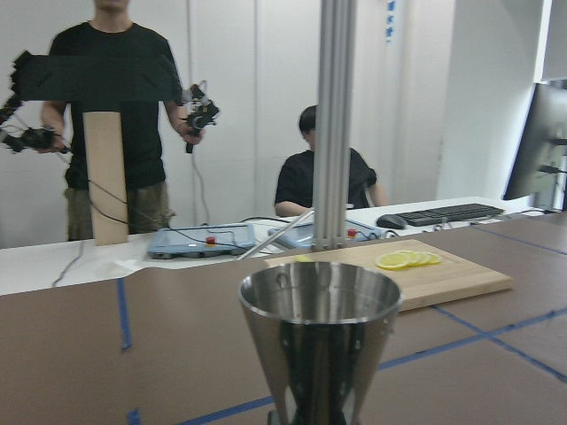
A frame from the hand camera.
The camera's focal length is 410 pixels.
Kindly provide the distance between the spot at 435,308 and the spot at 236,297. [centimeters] 28.6 centimeters
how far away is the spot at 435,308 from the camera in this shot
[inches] 22.7 inches
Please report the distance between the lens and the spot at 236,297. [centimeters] 62.2 centimeters
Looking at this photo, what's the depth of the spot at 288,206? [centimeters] 205.0 centimeters
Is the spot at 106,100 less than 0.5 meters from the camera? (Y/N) N
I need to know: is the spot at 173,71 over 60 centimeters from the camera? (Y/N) Y
